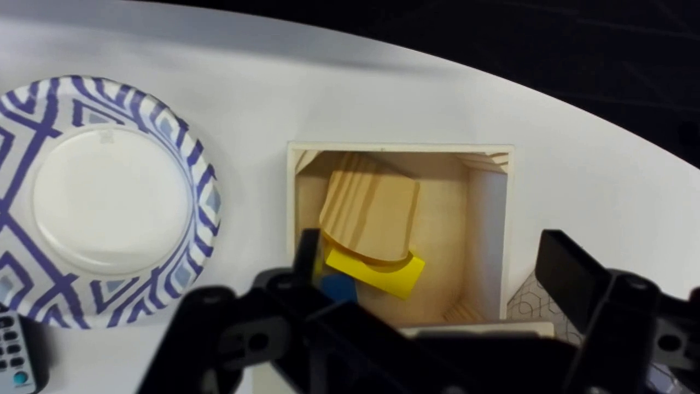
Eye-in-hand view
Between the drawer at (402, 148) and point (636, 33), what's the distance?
1.024 m or so.
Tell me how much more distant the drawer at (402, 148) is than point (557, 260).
The gap is 0.076 m.
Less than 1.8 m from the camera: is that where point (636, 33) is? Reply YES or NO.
YES.
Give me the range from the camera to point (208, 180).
Roughly 0.238 m from the viewpoint.
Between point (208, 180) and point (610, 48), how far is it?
It comes to 1.039 m.
